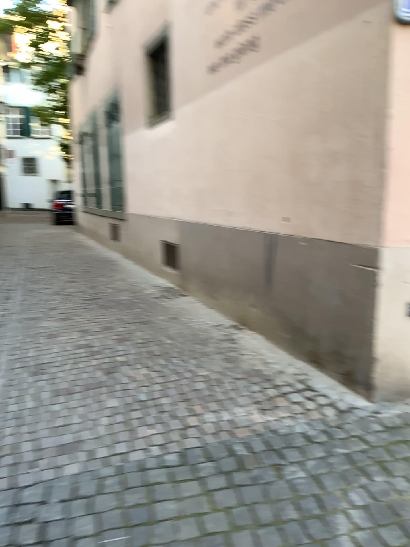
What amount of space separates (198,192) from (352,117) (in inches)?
83.5

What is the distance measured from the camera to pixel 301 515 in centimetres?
180

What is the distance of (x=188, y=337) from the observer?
3918 mm

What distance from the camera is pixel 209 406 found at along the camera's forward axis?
2713mm

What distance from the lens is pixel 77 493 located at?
6.43 feet

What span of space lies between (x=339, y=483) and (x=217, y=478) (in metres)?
0.53

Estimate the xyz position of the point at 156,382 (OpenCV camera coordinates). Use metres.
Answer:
(-0.33, 0.78, 3.06)

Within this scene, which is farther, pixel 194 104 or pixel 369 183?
pixel 194 104

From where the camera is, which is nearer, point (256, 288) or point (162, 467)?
point (162, 467)

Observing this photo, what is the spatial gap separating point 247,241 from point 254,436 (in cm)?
186

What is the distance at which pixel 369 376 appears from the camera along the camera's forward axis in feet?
8.96

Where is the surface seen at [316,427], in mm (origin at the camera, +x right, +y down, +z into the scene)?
(599, 855, 2424)

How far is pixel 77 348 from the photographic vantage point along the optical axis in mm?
3725

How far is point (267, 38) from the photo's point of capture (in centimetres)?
323

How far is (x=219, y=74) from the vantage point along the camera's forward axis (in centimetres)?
411

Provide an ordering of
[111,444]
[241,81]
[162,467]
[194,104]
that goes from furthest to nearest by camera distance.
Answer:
[194,104]
[241,81]
[111,444]
[162,467]

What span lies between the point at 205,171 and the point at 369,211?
2.14m

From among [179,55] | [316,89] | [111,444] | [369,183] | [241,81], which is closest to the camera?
[111,444]

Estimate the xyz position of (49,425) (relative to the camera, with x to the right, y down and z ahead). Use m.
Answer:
(-0.87, 0.88, 2.54)

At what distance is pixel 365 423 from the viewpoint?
8.00 ft

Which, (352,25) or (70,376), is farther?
(70,376)

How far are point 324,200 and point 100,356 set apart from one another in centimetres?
204

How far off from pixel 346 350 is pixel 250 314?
3.97 feet
